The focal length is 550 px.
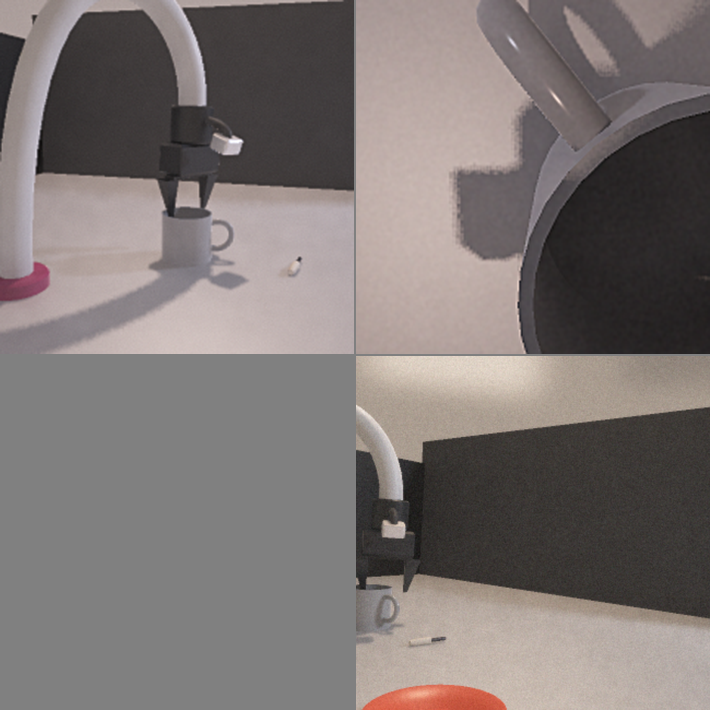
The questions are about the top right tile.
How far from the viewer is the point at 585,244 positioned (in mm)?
180

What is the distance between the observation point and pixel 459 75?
176mm

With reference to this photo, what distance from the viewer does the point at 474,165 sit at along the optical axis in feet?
0.593

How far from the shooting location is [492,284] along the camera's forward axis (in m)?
0.188
